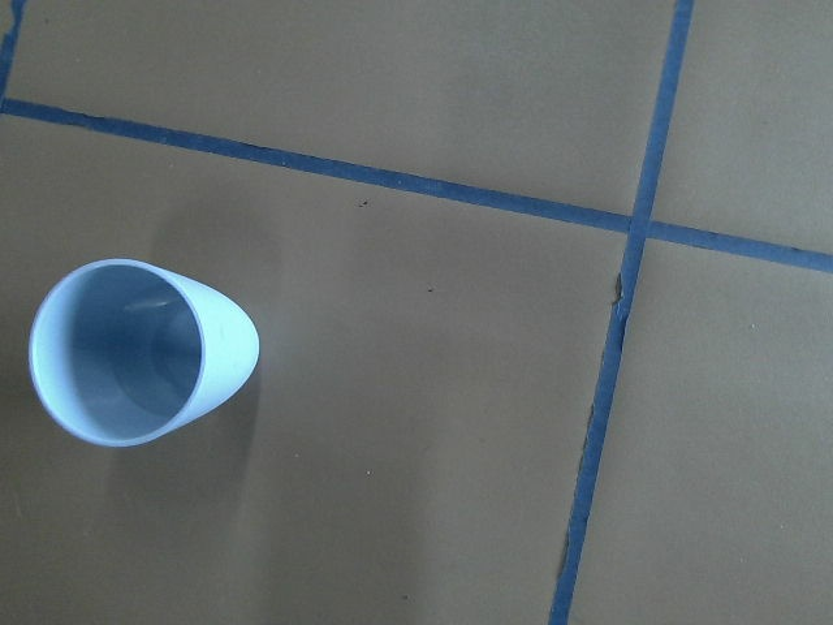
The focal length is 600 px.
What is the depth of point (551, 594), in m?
0.340
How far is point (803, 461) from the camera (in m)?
0.334
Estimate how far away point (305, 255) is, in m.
0.357
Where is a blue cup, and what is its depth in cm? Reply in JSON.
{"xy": [129, 349], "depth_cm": 32.3}
